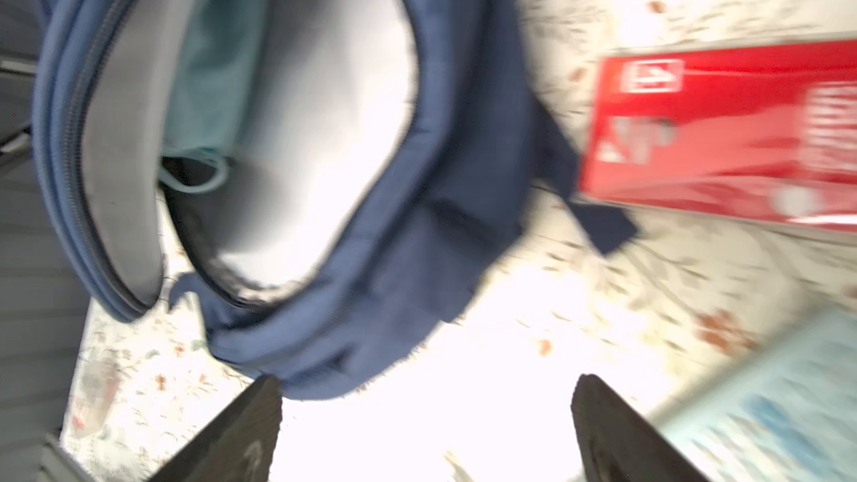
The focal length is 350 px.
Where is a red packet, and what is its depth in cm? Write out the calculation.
Position in the image: (764, 132)
Edge pixels: (759, 45), (759, 221)
Size in the image = 221 - 45 = 176 px
Physical size ~ 7.7 cm
Depth = focal length * physical size / size in the image = 350 * 7.7 / 176 = 15.3 cm
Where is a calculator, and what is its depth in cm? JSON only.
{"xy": [807, 419], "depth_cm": 13.0}
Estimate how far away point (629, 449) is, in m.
0.068
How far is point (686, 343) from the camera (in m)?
0.162
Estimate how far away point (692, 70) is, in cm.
17.4
